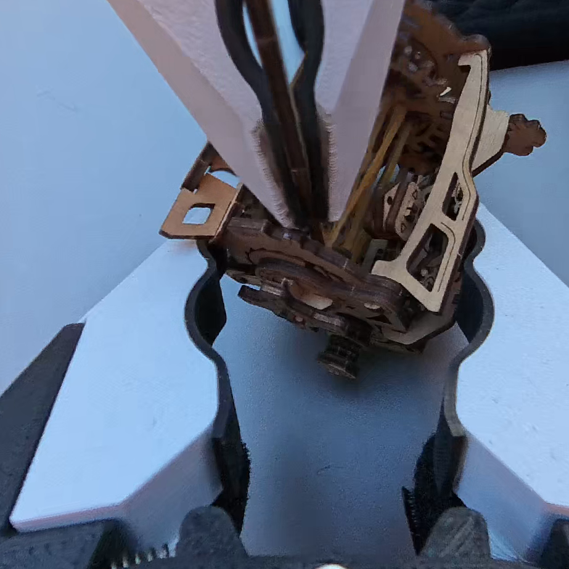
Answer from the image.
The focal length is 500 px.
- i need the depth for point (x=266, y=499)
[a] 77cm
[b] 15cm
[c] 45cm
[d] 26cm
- b
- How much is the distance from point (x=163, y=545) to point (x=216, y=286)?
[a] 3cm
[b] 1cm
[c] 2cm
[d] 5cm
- d
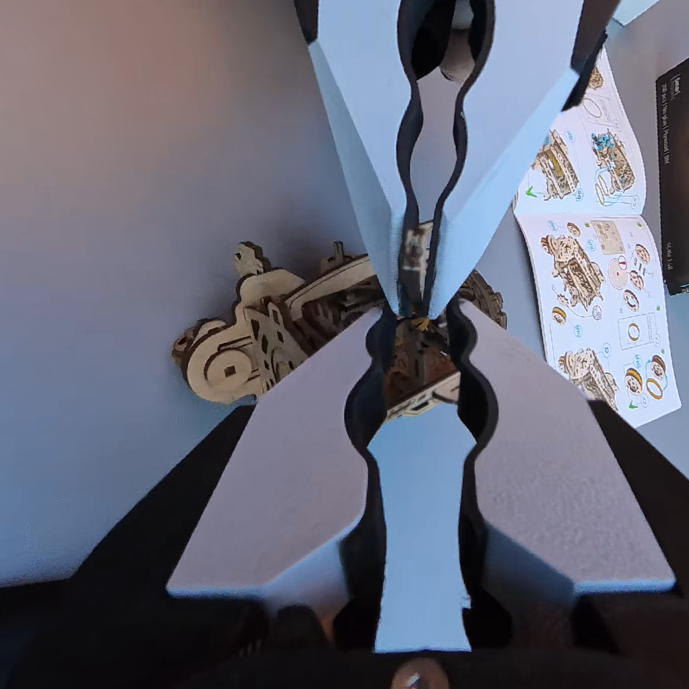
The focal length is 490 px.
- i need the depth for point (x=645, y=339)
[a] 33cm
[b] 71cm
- a
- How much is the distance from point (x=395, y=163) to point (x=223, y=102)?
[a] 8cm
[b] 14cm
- b
